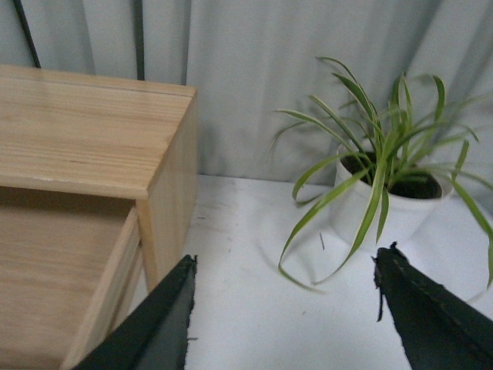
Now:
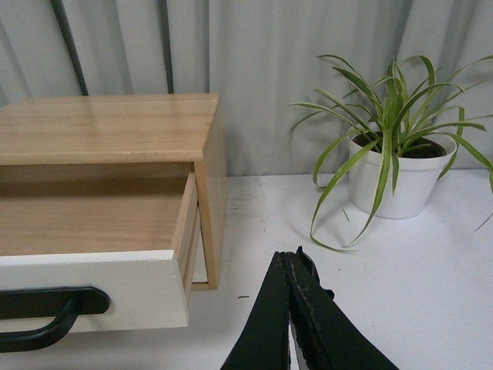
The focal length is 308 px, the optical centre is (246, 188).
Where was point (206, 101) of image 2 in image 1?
[176, 99]
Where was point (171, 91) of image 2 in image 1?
[141, 75]
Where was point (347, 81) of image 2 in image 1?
[347, 90]
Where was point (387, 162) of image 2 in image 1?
[376, 201]
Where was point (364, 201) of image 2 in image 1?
[345, 228]
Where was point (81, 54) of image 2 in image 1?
[27, 15]
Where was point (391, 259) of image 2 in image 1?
[362, 305]
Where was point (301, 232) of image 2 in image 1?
[270, 258]
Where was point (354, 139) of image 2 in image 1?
[344, 159]
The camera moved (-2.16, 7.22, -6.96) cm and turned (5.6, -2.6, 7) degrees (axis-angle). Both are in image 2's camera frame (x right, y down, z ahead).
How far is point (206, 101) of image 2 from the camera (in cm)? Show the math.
Match in image 1: (176, 99)
Lens distortion: small
Corrected for the turn = (176, 99) rotated by (-5.6, 2.6, -7) degrees = (184, 139)
Parallax in y = 139 − 101 = 38 px
Pixels from centre = 139 − 188 = -49 px
Depth = (focal length × move down − pixels from centre × move ahead) / parallax = (308 × 7.22 − (-49) × (-6.96)) / 38 = (2223.76 − 341.04) / 38 = 1882.72 / 38 = 49.5 cm
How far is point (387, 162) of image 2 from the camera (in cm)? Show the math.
Match in image 1: (376, 201)
Lens distortion: small
Corrected for the turn = (376, 201) rotated by (-5.6, 2.6, -7) degrees = (396, 215)
Parallax in y = 215 − 162 = 53 px
Pixels from centre = 215 − 188 = 27 px
Depth = (focal length × move down − pixels from centre × move ahead) / parallax = (308 × 7.22 − 27 × (-6.96)) / 53 = (2223.76 − (-187.92)) / 53 = 2411.68 / 53 = 45.5 cm
